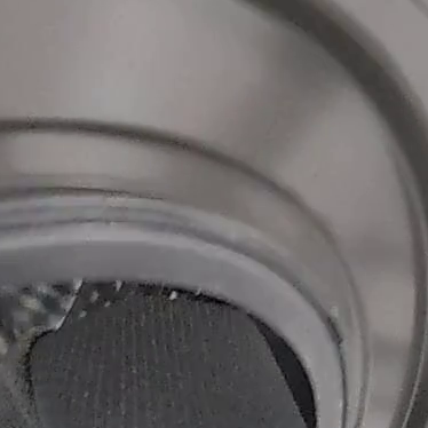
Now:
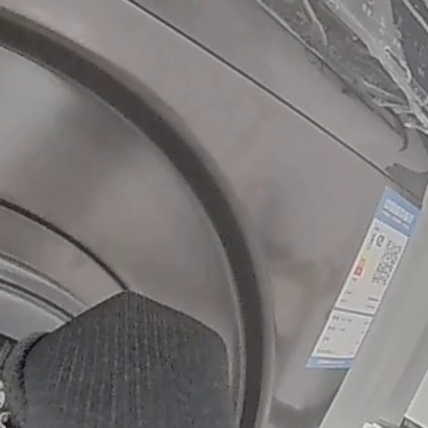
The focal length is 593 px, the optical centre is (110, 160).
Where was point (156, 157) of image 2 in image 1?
[382, 131]
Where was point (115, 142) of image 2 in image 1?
[350, 114]
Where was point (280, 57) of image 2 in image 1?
out of view
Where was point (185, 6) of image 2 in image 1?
out of view
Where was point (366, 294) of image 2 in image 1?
out of view
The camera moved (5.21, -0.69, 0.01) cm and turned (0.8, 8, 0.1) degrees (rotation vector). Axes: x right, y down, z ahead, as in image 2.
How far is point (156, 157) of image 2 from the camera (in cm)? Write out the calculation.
Match in image 1: (382, 131)
Lens distortion: too large to triangulate
Estimated depth ≈ 20.7 cm
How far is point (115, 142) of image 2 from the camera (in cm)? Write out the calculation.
Match in image 1: (350, 114)
Lens distortion: too large to triangulate
Estimated depth ≈ 19.6 cm
